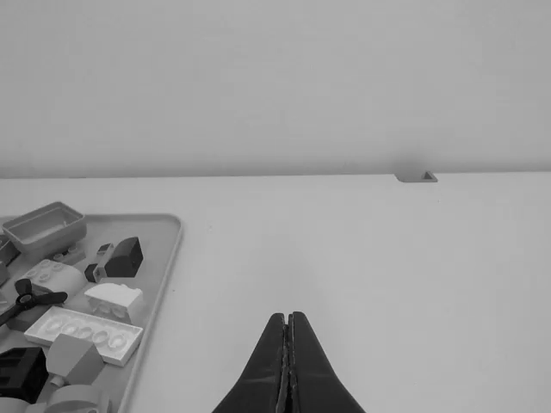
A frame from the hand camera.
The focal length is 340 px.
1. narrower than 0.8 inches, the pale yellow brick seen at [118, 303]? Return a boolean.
false
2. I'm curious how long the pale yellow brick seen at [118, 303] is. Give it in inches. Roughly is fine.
2 inches
